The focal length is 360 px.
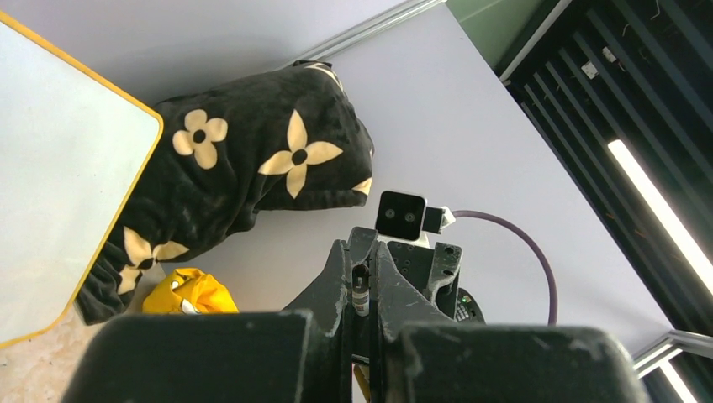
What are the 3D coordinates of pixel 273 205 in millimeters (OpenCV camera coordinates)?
(-177, 7, 722)

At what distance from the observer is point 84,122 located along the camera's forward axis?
12.98 inches

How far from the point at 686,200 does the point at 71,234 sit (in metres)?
2.621

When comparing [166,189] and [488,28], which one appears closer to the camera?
[166,189]

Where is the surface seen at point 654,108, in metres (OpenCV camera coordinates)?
(1.514, -0.482, 1.859)

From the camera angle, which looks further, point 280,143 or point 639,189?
point 639,189

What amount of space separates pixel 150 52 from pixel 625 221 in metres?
2.864

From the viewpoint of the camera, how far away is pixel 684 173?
1.900 m

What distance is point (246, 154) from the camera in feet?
2.169

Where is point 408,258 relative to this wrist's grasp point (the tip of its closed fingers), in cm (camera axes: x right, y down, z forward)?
(3.7, 2.6, 14.2)

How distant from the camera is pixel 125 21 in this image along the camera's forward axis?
0.606 metres

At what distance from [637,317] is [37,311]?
1.101 metres

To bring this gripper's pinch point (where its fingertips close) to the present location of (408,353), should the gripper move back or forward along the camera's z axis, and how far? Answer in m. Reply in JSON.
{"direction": "back", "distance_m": 0.110}

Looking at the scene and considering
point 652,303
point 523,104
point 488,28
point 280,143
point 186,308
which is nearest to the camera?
point 186,308

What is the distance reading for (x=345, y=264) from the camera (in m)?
0.116

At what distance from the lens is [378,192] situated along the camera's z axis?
885 millimetres

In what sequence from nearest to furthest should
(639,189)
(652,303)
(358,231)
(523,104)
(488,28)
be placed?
(358,231)
(652,303)
(488,28)
(639,189)
(523,104)

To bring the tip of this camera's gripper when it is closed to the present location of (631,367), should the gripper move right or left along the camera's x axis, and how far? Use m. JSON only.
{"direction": "right", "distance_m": 0.024}

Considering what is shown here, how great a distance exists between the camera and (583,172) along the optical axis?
2.587 metres

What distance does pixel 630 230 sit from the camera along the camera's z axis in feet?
8.066

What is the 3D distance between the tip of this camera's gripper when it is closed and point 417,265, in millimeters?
148

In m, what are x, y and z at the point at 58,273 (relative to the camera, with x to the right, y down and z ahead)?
(-0.327, 0.077, 0.385)

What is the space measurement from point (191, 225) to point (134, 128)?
0.933 ft

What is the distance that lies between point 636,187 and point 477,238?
1985mm

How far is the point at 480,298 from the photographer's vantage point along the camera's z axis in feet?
2.762

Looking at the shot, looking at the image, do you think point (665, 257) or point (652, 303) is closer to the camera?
point (652, 303)

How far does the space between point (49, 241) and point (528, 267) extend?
871mm
